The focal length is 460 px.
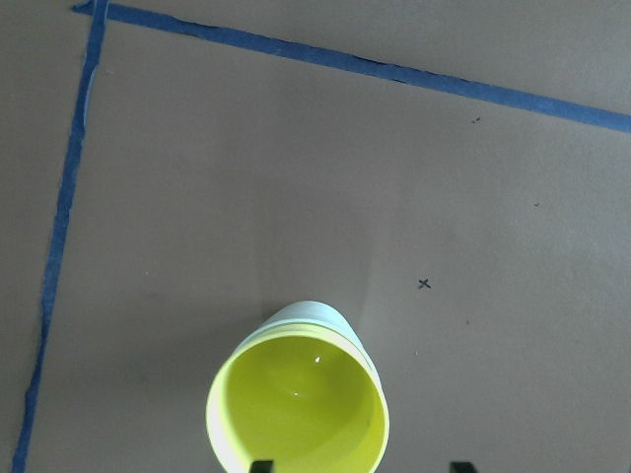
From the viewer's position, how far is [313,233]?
0.951 ft

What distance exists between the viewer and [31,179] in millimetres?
293

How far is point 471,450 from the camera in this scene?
30.0 cm

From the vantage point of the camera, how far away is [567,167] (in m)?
0.28

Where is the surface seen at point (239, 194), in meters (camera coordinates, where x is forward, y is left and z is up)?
(0.289, 0.049, 0.026)

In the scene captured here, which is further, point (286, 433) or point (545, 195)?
point (545, 195)

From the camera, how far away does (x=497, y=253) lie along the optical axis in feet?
0.94

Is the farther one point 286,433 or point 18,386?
point 18,386

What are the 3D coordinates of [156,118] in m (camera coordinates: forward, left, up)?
(0.287, 0.101, 0.073)

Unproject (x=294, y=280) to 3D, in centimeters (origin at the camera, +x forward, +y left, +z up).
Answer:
(29.3, 1.4, -2.9)

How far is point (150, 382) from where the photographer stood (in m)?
0.30

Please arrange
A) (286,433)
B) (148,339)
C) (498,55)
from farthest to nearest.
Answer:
1. (148,339)
2. (498,55)
3. (286,433)

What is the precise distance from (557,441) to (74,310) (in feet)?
1.08

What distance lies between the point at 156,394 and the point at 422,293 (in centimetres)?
18.7

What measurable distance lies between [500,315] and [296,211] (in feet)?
0.48

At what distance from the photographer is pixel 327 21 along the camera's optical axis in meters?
0.28

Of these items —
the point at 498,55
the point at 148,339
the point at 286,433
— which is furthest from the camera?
the point at 148,339

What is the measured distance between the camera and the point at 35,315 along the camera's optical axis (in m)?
0.30

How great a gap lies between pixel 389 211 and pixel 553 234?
10.3cm

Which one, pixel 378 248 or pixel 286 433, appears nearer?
pixel 286 433

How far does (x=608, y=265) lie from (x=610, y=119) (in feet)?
0.30

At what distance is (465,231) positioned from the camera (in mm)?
287

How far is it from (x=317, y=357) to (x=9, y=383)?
21.0cm
